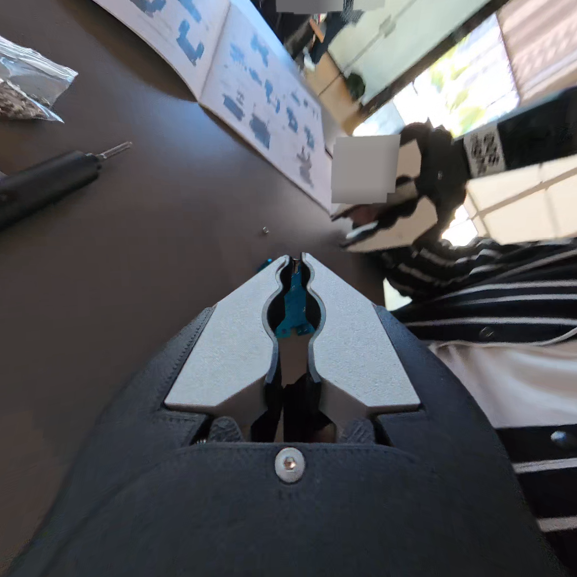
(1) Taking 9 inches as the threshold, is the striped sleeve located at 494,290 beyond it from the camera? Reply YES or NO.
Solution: YES
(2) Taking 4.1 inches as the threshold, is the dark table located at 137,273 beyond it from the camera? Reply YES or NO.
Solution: YES
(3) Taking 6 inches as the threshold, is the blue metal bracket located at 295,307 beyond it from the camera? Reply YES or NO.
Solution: YES
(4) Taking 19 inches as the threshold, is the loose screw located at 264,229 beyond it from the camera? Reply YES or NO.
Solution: NO
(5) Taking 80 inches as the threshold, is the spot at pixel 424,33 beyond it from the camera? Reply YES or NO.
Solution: YES
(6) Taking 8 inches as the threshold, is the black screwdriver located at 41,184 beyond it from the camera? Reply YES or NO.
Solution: NO
